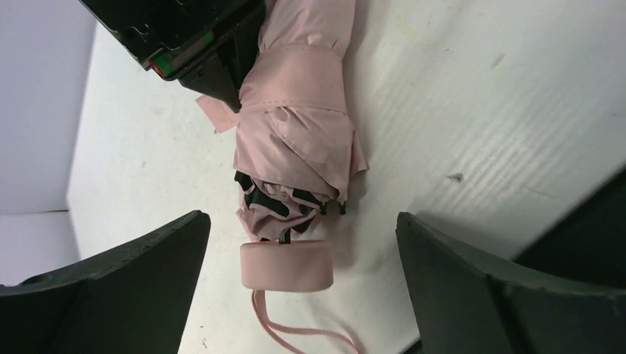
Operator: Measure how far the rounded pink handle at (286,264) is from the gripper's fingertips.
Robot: 2.5 centimetres
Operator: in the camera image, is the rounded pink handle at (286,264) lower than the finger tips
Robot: yes
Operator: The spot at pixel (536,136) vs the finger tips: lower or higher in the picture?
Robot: higher
